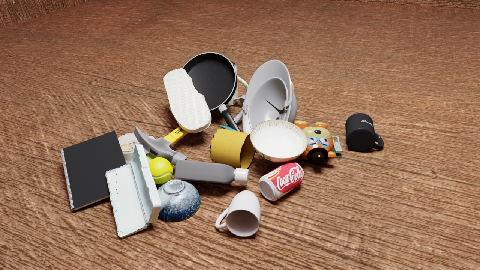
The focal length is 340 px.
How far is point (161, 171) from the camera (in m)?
0.811
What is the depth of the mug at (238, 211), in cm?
75.9
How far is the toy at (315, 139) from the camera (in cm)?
94.9
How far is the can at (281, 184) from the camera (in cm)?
83.5
